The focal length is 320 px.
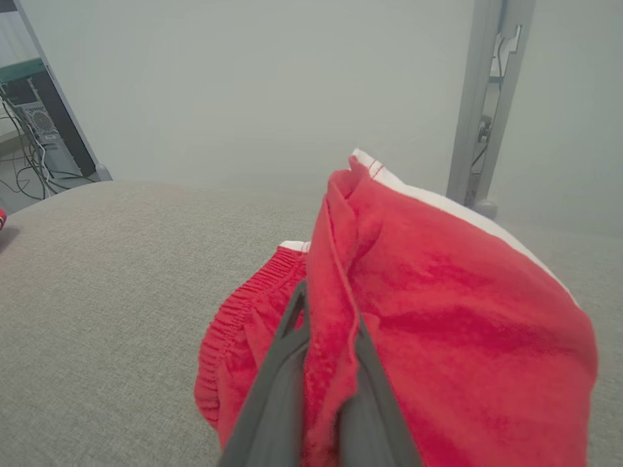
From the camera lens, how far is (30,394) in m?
0.179

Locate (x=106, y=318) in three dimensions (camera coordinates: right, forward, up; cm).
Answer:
(-14.6, 22.4, -6.0)

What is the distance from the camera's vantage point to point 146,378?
0.178 meters

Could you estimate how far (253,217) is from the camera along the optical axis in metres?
0.334

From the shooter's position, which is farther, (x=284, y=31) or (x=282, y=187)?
(x=282, y=187)

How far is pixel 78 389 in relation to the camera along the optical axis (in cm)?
17.8

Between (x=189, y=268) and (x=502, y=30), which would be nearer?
(x=189, y=268)

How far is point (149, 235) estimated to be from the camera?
32.1cm

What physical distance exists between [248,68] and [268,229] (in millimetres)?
428

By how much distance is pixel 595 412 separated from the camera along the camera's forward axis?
0.136 m

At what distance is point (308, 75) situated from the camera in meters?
0.568

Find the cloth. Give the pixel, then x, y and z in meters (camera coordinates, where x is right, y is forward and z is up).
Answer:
(453,311), at (0.055, 0.120, -0.030)

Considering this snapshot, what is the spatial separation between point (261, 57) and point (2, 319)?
533 millimetres

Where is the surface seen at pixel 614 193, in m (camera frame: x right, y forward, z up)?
(0.457, 0.466, 0.061)

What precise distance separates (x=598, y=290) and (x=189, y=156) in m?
0.790

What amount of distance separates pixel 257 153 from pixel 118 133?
16.46 inches

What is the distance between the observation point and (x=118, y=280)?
26.0 cm

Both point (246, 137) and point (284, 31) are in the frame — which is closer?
point (284, 31)
